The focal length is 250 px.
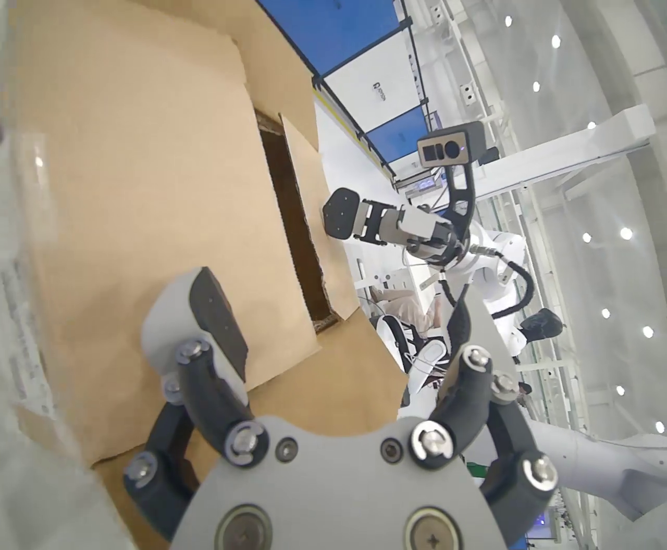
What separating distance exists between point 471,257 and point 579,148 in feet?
27.507

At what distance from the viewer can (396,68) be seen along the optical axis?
2.753m

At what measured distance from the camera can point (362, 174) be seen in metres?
3.624

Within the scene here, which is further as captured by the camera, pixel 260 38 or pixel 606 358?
pixel 606 358

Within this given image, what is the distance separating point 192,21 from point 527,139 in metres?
8.652

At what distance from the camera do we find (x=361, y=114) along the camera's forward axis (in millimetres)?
3435

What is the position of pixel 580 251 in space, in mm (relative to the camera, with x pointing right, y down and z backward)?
(6382, -612, -6294)

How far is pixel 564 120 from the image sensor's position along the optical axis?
232.24 inches

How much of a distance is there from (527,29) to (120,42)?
9420mm

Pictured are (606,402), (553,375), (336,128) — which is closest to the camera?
(336,128)

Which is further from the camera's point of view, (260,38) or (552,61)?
(552,61)

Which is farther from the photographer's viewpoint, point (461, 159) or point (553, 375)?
point (553, 375)

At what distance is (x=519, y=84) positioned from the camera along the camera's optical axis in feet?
19.802

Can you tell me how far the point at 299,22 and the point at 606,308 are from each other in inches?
332.14

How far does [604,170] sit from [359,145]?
703.9 centimetres

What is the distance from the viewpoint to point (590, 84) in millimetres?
5437

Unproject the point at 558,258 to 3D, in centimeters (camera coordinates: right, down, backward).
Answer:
(596.9, -45.7, -656.5)

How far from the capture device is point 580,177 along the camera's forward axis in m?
6.380

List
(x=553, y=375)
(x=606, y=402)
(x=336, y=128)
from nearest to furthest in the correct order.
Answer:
(x=336, y=128)
(x=606, y=402)
(x=553, y=375)

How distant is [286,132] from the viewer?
0.281m

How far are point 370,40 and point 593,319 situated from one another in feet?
26.102

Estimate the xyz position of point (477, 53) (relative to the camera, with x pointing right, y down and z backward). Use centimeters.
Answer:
(352.6, -576.1, -603.8)

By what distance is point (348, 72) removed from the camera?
8.806 feet
